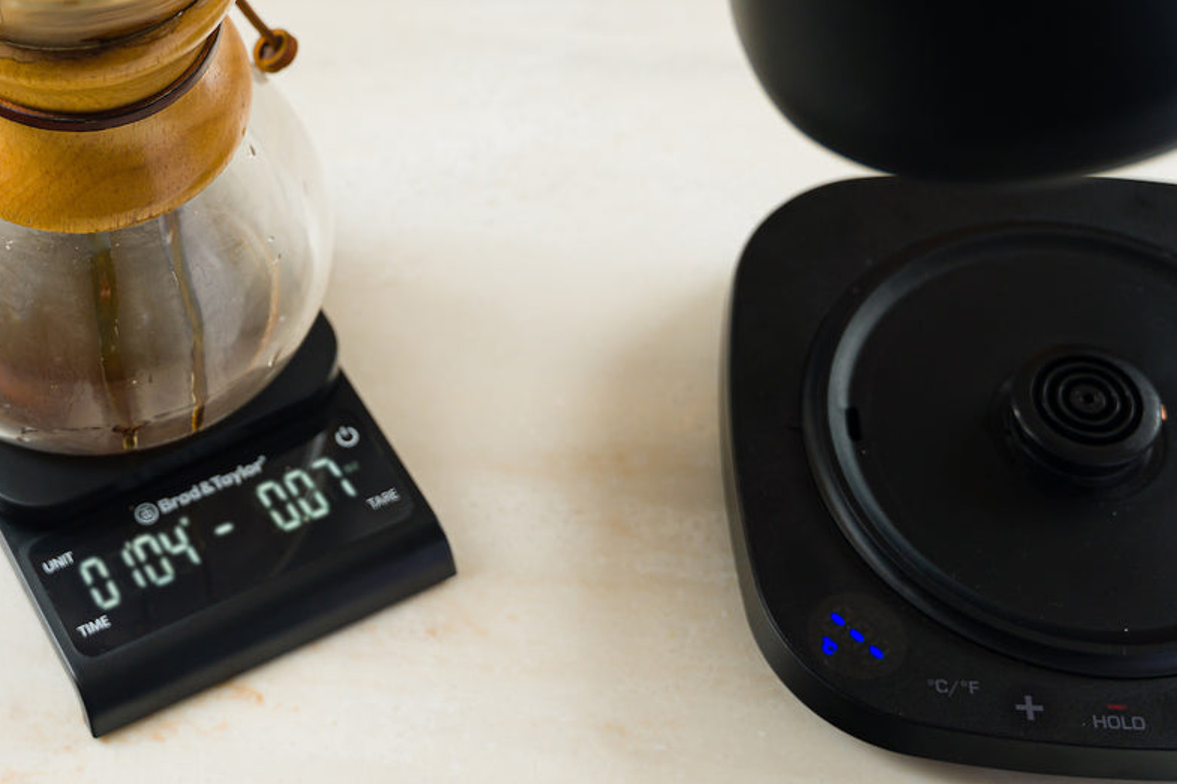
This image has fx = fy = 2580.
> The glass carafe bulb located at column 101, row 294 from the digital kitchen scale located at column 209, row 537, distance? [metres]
about 0.069 metres
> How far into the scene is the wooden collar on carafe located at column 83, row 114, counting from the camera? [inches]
about 23.4 inches
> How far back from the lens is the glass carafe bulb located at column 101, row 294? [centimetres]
about 64.9 centimetres
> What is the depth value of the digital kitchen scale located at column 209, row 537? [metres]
about 0.660 metres
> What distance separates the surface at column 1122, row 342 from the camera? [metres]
about 0.677 metres
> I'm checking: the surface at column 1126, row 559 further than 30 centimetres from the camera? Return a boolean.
true
